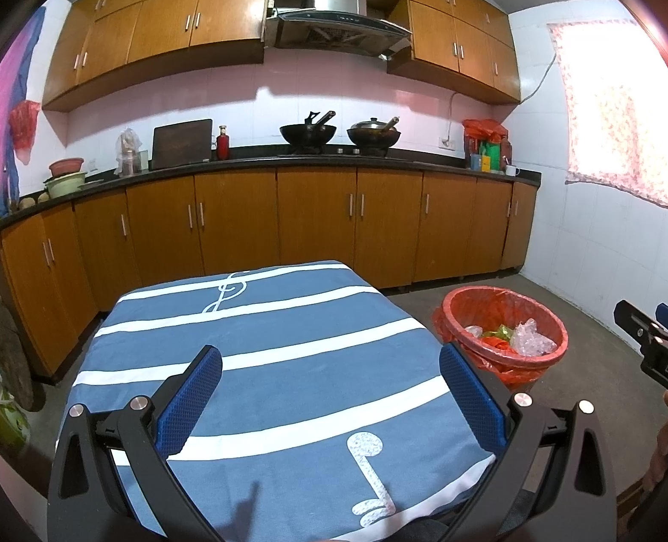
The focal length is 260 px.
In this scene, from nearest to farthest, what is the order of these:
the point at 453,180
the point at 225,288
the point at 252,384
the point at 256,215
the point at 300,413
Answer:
the point at 300,413
the point at 252,384
the point at 225,288
the point at 256,215
the point at 453,180

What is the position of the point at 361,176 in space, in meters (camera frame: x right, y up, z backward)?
(0.133, 0.458, -1.212)

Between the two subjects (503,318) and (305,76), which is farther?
(305,76)

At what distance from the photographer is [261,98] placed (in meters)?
1.397

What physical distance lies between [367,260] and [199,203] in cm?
88.9

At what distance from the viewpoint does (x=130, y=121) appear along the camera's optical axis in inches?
46.22

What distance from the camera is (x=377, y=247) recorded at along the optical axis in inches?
54.37

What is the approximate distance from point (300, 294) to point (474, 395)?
1.457ft

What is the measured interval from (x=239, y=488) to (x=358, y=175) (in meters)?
1.248

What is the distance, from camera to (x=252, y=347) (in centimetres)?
35.3

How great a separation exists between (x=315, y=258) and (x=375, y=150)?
73.6 cm

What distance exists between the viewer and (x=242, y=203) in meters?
1.115

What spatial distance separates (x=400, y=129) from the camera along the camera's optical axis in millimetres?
1703

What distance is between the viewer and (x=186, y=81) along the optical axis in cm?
119.8

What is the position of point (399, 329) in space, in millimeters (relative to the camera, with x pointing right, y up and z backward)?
(103, -91, -398)

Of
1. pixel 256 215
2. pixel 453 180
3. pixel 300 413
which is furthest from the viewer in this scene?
pixel 453 180

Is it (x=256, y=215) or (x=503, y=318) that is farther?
(x=256, y=215)

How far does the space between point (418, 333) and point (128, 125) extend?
6.734ft

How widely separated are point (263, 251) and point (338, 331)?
918mm

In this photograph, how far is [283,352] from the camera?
34.6 centimetres

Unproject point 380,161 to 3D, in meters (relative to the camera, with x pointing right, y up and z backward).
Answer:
(0.229, 0.537, -1.197)

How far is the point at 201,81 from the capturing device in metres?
1.232

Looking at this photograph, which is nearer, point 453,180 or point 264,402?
point 264,402
